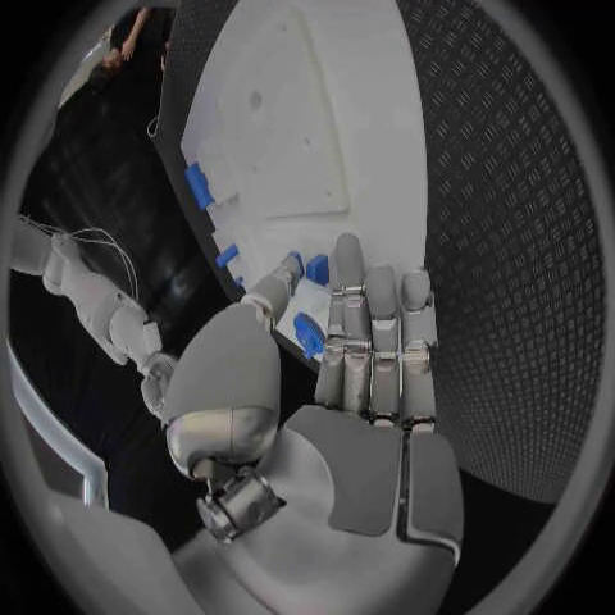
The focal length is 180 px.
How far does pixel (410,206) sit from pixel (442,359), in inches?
4.3 inches

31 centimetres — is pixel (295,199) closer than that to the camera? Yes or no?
Yes

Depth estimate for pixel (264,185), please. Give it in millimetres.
141 millimetres

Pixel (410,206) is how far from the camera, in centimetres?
8.3 centimetres

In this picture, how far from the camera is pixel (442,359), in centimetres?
12.4 centimetres

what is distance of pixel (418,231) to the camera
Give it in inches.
3.5 inches

